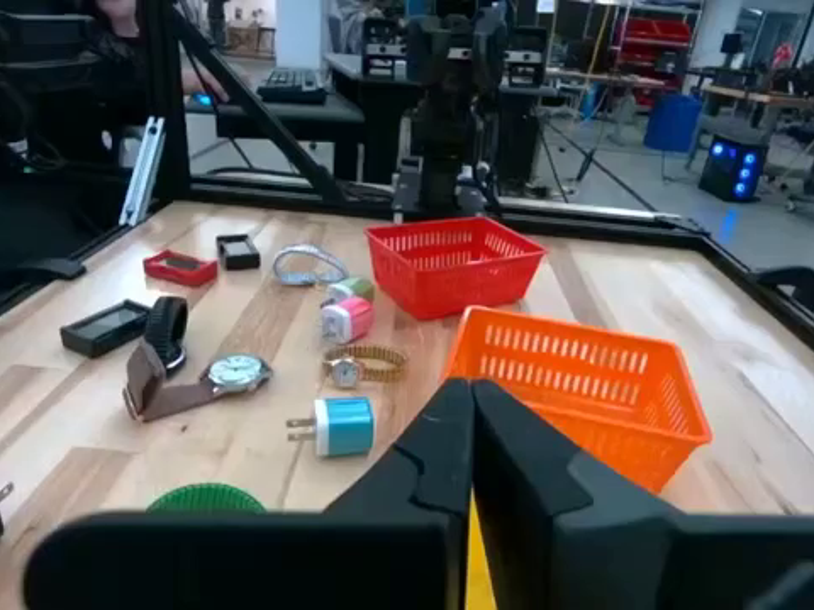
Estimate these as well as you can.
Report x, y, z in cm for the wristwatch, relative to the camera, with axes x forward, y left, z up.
[38.2, 14.2, -4.5]
